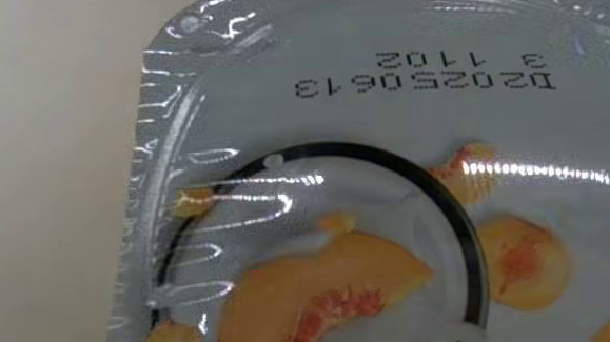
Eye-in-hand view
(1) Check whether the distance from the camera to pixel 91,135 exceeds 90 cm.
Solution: no
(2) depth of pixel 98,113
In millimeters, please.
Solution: 517 mm
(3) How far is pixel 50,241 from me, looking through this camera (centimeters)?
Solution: 44.1 cm
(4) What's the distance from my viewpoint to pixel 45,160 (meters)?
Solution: 0.489 m
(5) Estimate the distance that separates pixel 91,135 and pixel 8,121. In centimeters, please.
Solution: 6.6 cm
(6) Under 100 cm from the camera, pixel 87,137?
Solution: yes
